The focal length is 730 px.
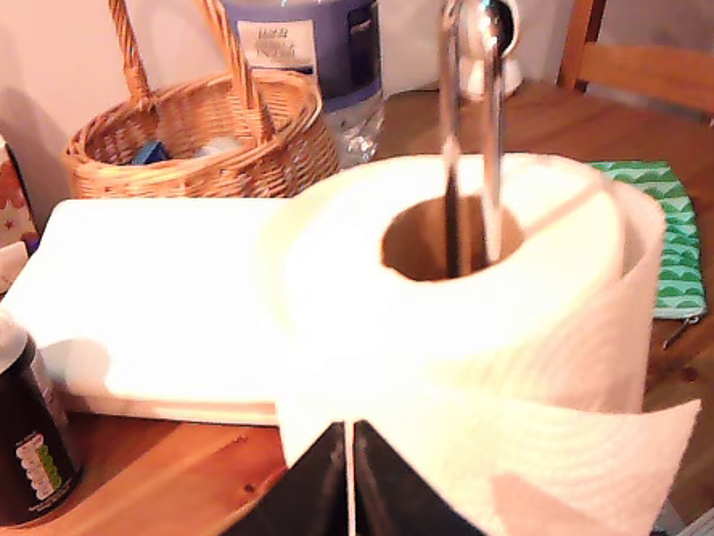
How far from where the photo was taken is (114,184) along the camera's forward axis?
506mm

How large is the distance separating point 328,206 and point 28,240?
1.471ft

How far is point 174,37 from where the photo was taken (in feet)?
2.34

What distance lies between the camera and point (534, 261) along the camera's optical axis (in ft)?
0.61

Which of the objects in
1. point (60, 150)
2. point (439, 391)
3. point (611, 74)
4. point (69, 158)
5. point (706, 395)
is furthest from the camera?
point (611, 74)

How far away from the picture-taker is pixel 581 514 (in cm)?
17.9

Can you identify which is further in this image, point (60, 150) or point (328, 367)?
point (60, 150)

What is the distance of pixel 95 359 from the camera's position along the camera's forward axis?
42.1 cm

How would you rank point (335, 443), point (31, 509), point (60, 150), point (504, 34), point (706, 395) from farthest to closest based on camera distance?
point (504, 34), point (60, 150), point (706, 395), point (31, 509), point (335, 443)

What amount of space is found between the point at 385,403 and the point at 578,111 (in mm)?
728

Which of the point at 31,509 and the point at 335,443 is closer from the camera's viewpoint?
the point at 335,443

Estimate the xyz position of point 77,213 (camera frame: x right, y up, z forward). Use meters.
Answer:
(-0.195, 0.038, 0.502)

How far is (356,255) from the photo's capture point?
7.78 inches

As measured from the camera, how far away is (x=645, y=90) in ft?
3.00

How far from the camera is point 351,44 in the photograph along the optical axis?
0.67 meters

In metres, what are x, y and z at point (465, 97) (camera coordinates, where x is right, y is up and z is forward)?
(0.129, 0.204, 0.883)

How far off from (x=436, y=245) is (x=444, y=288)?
4.7 centimetres

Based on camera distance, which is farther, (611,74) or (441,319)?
(611,74)

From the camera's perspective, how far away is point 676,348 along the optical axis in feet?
1.60

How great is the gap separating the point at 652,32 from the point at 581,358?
3.892ft

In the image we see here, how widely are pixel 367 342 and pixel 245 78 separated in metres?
0.36

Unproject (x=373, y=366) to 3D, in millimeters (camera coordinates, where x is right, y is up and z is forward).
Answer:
(4, -23, 171)

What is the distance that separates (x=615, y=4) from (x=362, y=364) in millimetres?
1100
